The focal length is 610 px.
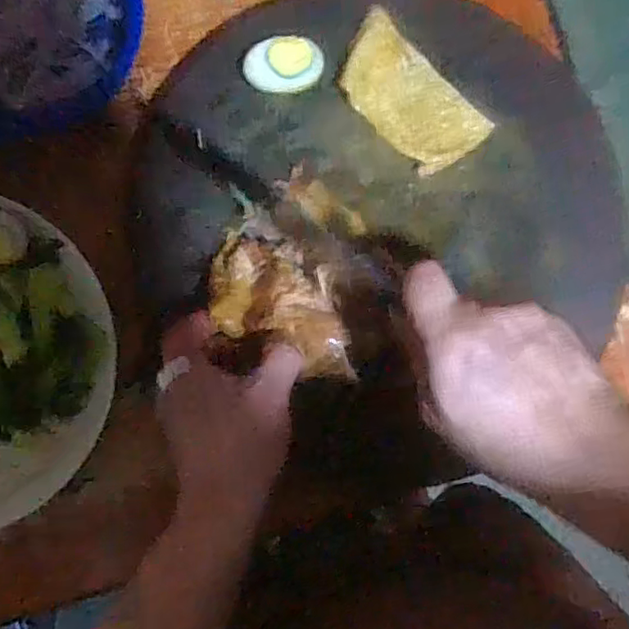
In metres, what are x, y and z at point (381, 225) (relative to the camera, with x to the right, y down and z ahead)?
(0.048, -0.064, 0.443)

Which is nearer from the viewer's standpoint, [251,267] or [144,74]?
[251,267]

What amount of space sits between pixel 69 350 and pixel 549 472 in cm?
32.8

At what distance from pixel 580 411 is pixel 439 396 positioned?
6.3 centimetres

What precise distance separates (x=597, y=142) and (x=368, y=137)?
6.92 inches

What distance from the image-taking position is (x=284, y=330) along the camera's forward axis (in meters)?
0.399

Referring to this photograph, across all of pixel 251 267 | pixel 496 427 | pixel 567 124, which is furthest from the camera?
pixel 567 124

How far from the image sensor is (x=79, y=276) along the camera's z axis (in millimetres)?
433

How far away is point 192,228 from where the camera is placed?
0.444 metres

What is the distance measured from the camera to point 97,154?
45.9cm

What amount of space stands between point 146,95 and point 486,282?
29.5 cm

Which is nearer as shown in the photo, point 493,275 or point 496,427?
point 496,427

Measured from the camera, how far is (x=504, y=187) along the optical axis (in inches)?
17.74

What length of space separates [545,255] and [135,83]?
340mm

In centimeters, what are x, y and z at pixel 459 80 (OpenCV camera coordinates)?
(10.9, -17.5, 45.8)

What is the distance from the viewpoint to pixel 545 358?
281mm

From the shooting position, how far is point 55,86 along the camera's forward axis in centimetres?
46.0

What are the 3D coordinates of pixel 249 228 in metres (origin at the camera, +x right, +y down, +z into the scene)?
(-0.046, -0.061, 0.436)

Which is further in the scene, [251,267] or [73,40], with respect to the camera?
[73,40]

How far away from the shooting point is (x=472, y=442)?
28.3 centimetres

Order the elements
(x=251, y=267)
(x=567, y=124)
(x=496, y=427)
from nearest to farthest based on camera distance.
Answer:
1. (x=496, y=427)
2. (x=251, y=267)
3. (x=567, y=124)

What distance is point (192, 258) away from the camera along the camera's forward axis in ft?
1.453

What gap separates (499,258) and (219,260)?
0.202 meters
